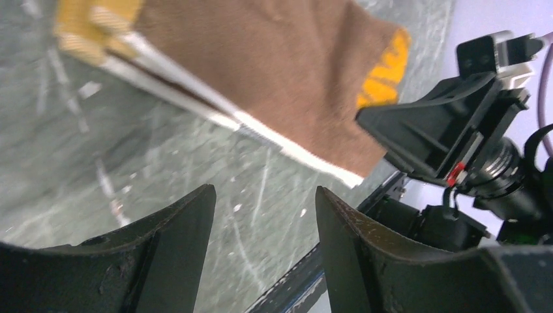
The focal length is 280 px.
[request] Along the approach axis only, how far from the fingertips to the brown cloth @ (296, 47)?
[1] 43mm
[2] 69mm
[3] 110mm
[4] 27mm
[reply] [3] 110mm
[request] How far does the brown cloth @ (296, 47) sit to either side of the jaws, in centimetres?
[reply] 2.0cm right.
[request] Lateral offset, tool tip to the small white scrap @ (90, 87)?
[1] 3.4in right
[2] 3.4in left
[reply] [2] 3.4in left
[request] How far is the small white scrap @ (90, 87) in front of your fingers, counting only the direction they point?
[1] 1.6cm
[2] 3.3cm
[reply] [2] 3.3cm
